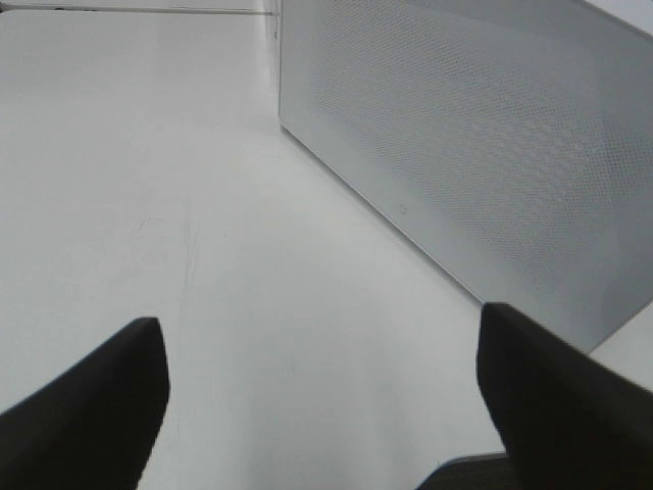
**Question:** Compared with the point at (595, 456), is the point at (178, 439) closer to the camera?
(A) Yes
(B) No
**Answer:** (B)

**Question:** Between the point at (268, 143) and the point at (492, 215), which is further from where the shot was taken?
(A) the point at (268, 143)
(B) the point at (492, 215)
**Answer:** (A)

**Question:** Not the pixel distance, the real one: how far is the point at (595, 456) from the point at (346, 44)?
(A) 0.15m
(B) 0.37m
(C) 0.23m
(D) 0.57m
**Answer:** (B)

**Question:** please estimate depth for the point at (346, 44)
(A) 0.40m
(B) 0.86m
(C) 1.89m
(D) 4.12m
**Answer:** (A)

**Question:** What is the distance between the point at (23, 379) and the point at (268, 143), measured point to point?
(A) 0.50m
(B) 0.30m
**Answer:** (B)

